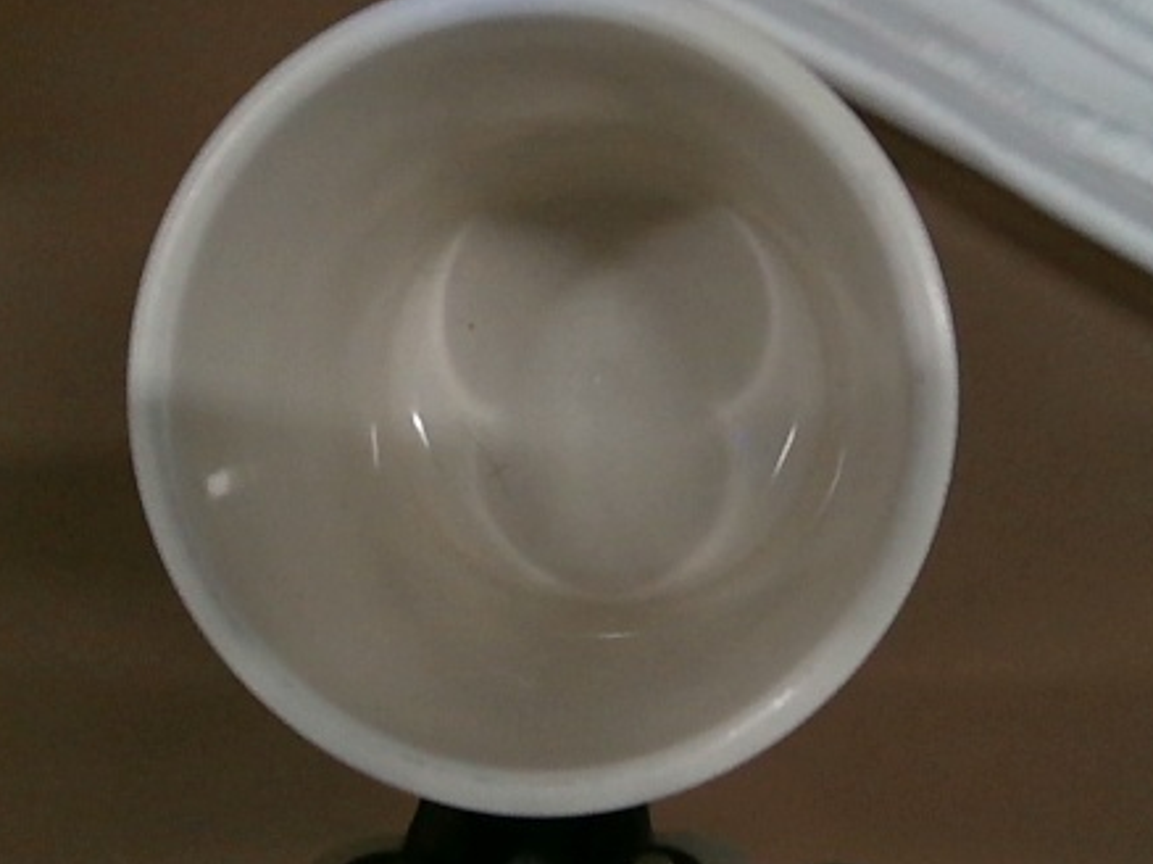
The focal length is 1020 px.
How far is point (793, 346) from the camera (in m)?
0.183
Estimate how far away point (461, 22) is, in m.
0.113
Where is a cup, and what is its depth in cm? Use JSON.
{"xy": [540, 346], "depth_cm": 18.9}
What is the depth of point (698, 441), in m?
0.189
